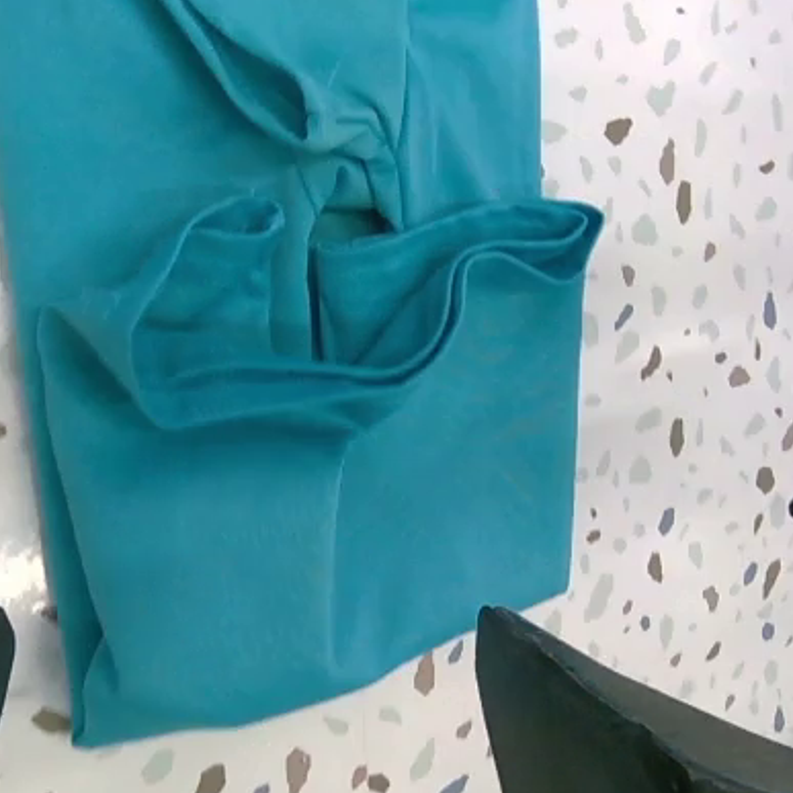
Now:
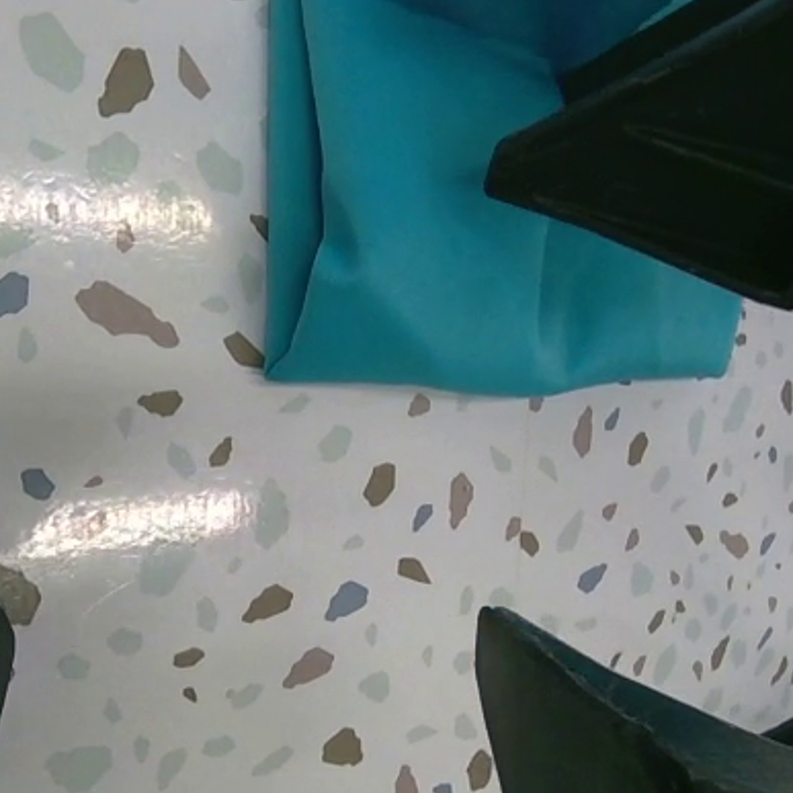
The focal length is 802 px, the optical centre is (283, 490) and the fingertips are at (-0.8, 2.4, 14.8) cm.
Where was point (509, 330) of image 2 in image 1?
[297, 666]
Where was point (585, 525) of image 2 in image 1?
[438, 750]
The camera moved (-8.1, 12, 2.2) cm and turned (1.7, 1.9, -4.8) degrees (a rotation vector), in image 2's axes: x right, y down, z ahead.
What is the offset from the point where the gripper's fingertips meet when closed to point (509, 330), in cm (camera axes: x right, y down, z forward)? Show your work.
Match in image 1: (297, 666)
Lens distortion: small
Corrected for the turn = (297, 666) rotated by (-1.7, -1.9, 4.8) degrees = (255, 691)
Parallax in y = 691 - 330 = 361 px
Pixels from centre = 691 - 490 = 201 px
Depth = (focal length * move down - pixels from centre * move ahead) / parallax = (802 * 12 - 201 * 2.2) / 361 = (9624 - 442.2) / 361 = 9181.8 / 361 = 25.4 cm
Right of the camera = (x - centre x) * depth / focal length = (509 - 283) * 25.4 / 802 = 7.2 cm
Down from the camera = (y - centre y) * depth / focal length = (330 - 490) * 25.4 / 802 = -5.1 cm
From the fingertips = (right, down, depth) - fingertips = (7.2, -5.1, 25.4) - (-0.8, 2.4, 14.8) = (8.0, -7.5, 10.6) cm
Between the fingers? no
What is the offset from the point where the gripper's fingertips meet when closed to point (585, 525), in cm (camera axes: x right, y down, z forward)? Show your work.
Match in image 1: (438, 750)
Lens distortion: small
Corrected for the turn = (438, 750) rotated by (-1.7, -1.9, 4.8) degrees = (389, 786)
Parallax in y = 786 - 525 = 261 px
Pixels from centre = 786 - 490 = 296 px
Depth = (focal length * move down - pixels from centre * move ahead) / parallax = (802 * 12 - 296 * 2.2) / 261 = (9624 - 651.2) / 261 = 8972.8 / 261 = 34.4 cm
Right of the camera = (x - centre x) * depth / focal length = (585 - 283) * 34.4 / 802 = 13.0 cm
Down from the camera = (y - centre y) * depth / focal length = (525 - 490) * 34.4 / 802 = 1.5 cm
From the fingertips = (right, down, depth) - fingertips = (13.0, 1.5, 34.4) - (-0.8, 2.4, 14.8) = (13.8, -0.9, 19.6) cm
Between the fingers? no
